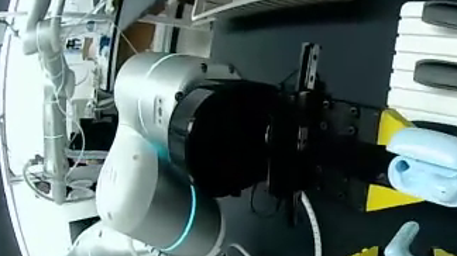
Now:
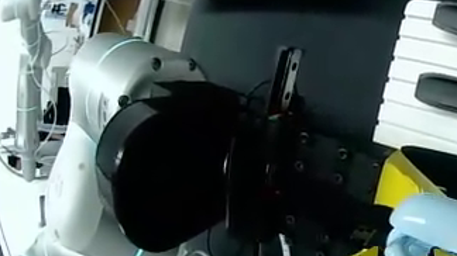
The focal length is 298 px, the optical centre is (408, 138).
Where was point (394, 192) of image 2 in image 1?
[387, 132]
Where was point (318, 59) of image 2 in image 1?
[332, 60]
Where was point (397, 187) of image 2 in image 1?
[390, 130]
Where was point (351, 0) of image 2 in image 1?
[355, 9]
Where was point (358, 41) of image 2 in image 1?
[365, 42]
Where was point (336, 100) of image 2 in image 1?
[351, 93]
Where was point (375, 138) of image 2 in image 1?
hidden
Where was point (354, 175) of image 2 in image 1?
[363, 125]
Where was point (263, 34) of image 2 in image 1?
[283, 45]
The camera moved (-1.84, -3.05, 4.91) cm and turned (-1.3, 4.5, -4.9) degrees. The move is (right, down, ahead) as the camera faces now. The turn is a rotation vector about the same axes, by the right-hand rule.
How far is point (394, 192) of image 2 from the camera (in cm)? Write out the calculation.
In image 1: (387, 132)
Lens distortion: small
Without the rotation = (387, 132) rotated by (1.3, -4.5, 4.9) degrees = (364, 122)
Parallax in y = 122 − 192 = -70 px
Pixels from centre = 122 − 138 = -16 px
Depth = (focal length × move down − pixels from centre × move ahead) ÷ parallax = (298 × (-3.05) − (-16) × 4.91) ÷ (-70) = (-908.9 − (-78.56)) ÷ (-70) = -830.34 ÷ (-70) = 11.9 cm
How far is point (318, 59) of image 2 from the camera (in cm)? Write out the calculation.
In image 1: (332, 60)
Lens distortion: too large to triangulate
Depth ≈ 30.2 cm
